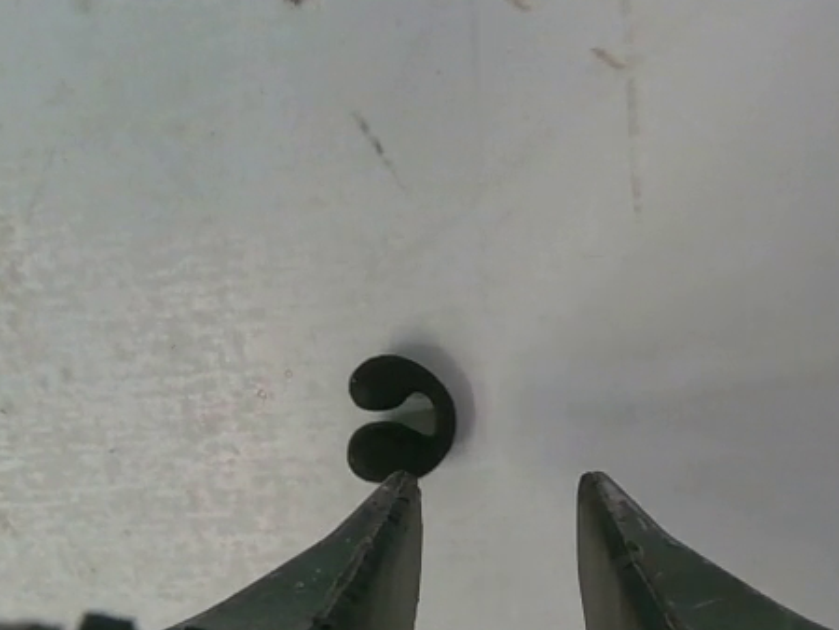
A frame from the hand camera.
### Tell me the distance from the camera to the black earbud near (390, 446). (Unit: m)
0.171

### Is the black earbud near (390, 446) right of the gripper or left of it?
left

